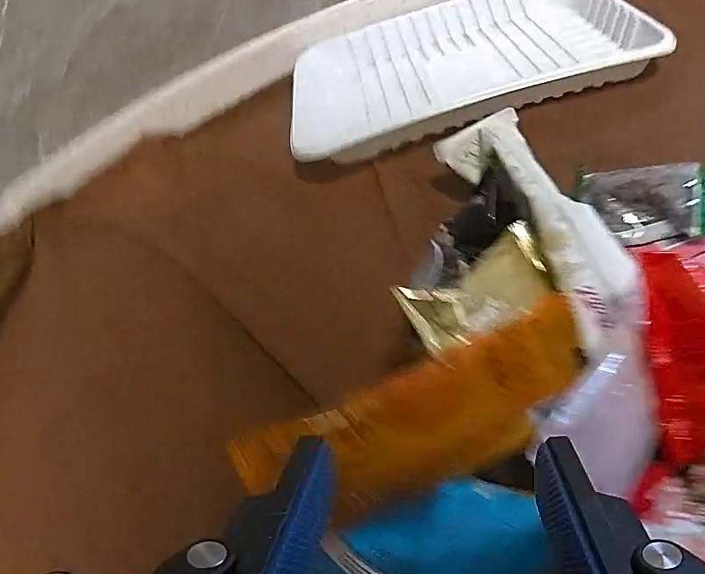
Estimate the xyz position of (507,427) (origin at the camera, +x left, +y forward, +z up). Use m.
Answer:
(-0.049, 0.165, -0.045)

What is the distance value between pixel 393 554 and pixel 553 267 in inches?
4.90

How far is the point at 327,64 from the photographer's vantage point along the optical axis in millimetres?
465

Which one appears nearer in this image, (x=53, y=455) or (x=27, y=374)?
(x=53, y=455)

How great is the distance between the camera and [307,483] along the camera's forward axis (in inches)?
3.78

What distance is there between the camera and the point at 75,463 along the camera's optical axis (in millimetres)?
286

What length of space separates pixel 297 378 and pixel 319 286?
58 millimetres

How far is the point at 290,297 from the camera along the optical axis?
0.299 m

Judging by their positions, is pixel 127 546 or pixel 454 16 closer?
pixel 127 546

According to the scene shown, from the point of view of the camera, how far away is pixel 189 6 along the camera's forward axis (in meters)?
0.438

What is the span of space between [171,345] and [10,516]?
0.548 feet

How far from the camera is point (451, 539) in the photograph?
145 mm

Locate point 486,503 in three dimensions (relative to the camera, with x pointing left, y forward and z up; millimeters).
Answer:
(-39, 148, -65)

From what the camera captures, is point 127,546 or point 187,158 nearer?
point 127,546

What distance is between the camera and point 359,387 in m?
0.243

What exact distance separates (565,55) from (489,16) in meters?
0.109

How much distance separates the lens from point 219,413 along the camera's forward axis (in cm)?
26.6

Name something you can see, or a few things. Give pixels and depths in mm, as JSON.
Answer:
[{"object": "white tray", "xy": [474, 61], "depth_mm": 402}, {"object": "teal packet", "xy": [449, 541], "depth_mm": 145}, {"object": "table", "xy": [118, 366], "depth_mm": 324}]
